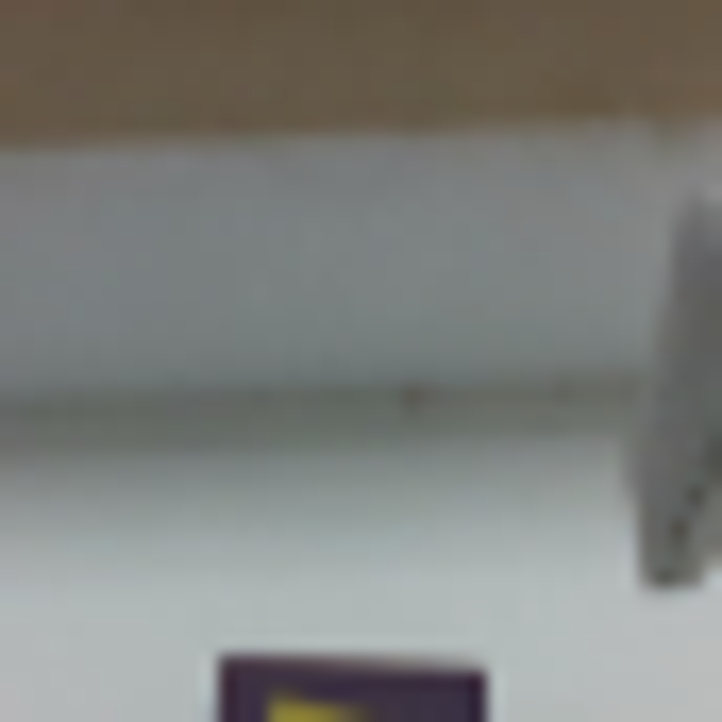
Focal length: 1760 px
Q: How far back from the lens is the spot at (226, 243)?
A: Roughly 0.285 m.
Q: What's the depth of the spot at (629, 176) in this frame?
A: Roughly 0.279 m.
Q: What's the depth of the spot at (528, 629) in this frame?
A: Roughly 0.278 m.
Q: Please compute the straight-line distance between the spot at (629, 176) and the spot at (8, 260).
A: Roughly 0.099 m.
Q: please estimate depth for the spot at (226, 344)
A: Roughly 0.302 m.
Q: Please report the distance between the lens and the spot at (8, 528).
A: Roughly 0.292 m.
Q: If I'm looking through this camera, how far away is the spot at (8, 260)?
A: Roughly 0.285 m.
